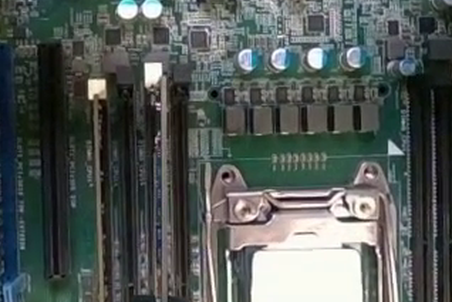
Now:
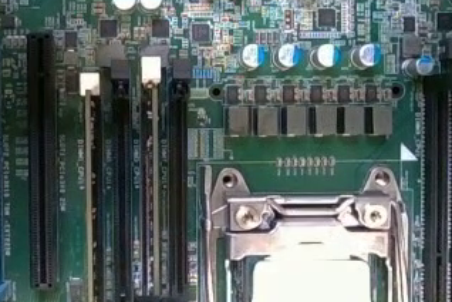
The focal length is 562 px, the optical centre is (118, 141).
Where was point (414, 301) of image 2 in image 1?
[403, 286]
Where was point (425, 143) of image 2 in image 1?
[410, 138]
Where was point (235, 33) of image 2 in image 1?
[230, 39]
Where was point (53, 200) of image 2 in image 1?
[64, 197]
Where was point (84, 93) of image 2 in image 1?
[92, 97]
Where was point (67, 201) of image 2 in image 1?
[77, 198]
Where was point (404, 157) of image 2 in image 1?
[391, 152]
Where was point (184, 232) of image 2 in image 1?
[186, 226]
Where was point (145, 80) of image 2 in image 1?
[148, 84]
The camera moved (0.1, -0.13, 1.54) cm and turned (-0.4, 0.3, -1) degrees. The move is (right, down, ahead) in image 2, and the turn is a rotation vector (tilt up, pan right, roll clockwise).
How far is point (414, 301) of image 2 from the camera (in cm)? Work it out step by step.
Match in image 1: (403, 286)
Lens distortion: small
Without the rotation = (403, 286) rotated by (0.4, -0.3, 1) degrees = (396, 286)
Parallax in x = 396 - 414 = -18 px
Pixels from centre = 396 - 118 = 278 px
Depth = (focal length * move right - pixels from centre * move ahead) / parallax = (562 * 0.1 - 278 * 1.54) / (-18) = (56.2 - 428.12) / (-18) = -371.92 / (-18) = 20.7 cm
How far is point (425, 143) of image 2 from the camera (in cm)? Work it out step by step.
Match in image 1: (410, 138)
Lens distortion: small
Without the rotation = (410, 138) rotated by (0.4, -0.3, 1) degrees = (406, 139)
Parallax in x = 406 - 425 = -19 px
Pixels from centre = 406 - 118 = 288 px
Depth = (focal length * move right - pixels from centre * move ahead) / parallax = (562 * 0.1 - 288 * 1.54) / (-19) = (56.2 - 443.52) / (-19) = -387.32 / (-19) = 20.4 cm
